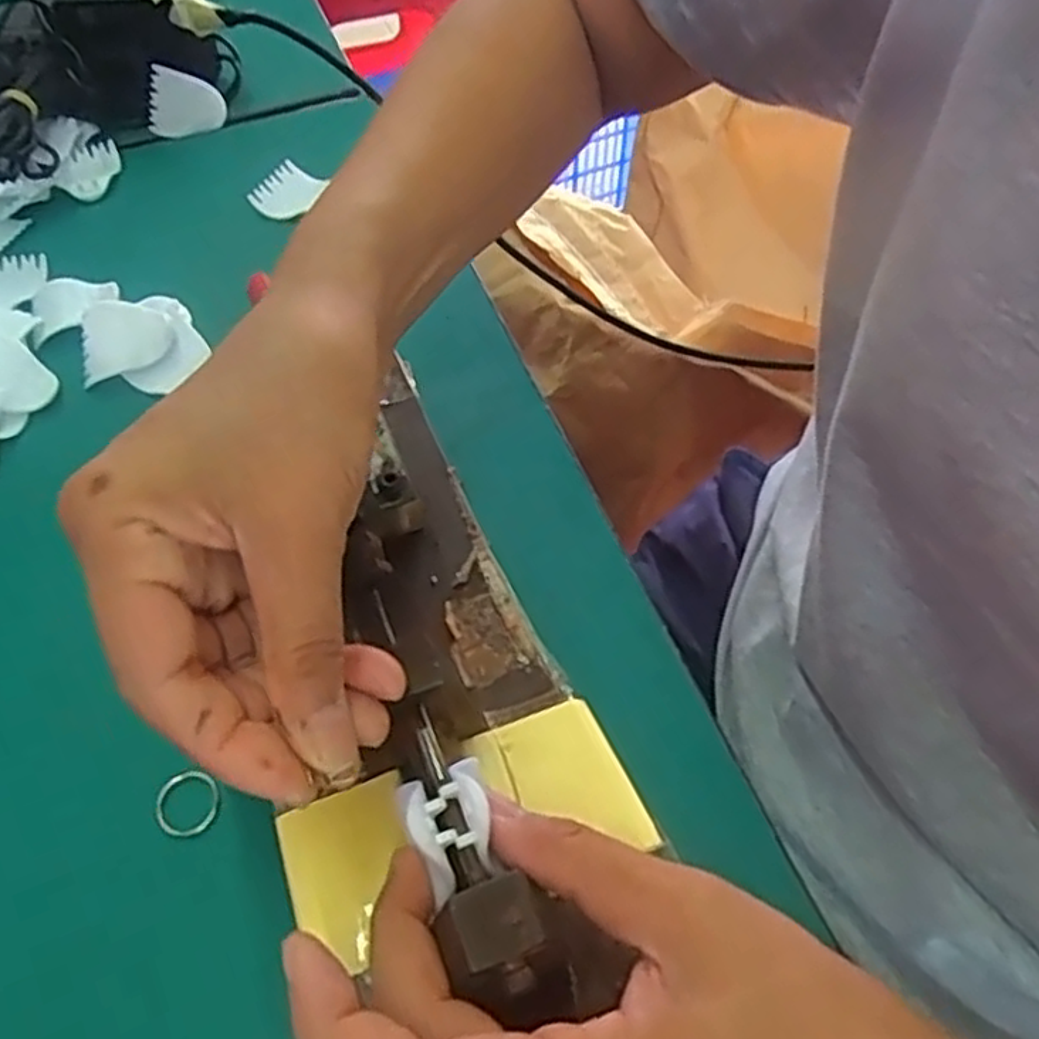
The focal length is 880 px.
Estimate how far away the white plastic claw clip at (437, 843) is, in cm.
23.5
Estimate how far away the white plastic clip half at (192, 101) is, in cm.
54.5
